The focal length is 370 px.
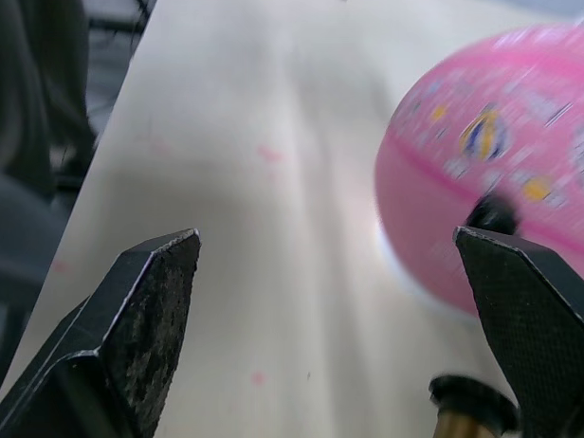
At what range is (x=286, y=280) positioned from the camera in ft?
0.83

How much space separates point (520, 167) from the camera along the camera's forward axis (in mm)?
172

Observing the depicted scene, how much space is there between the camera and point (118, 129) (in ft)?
0.99

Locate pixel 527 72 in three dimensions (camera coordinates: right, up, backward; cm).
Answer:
(11.7, 7.3, -18.2)

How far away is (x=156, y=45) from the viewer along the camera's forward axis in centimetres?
39.0

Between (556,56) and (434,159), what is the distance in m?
0.07

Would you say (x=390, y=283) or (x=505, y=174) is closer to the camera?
(x=505, y=174)

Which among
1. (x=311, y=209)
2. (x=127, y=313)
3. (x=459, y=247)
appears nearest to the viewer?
(x=127, y=313)

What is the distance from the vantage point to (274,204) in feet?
0.95

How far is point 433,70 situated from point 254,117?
0.579 ft

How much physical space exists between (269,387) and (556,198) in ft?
0.57

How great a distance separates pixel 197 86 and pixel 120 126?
90 millimetres

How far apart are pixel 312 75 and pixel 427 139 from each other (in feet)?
0.82

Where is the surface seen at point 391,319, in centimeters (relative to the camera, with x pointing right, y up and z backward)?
(6.8, -6.9, -25.4)

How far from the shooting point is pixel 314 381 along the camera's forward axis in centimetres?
21.7

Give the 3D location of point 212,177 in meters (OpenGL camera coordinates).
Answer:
(-0.062, 0.032, -0.292)

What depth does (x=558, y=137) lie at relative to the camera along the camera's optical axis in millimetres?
169

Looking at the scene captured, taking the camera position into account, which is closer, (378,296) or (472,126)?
(472,126)

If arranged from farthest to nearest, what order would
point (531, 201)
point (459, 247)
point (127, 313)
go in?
point (531, 201) → point (459, 247) → point (127, 313)

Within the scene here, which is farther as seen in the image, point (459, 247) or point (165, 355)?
point (459, 247)

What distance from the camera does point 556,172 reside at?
0.549ft

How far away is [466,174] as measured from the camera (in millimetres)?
186

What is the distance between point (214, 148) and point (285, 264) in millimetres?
121
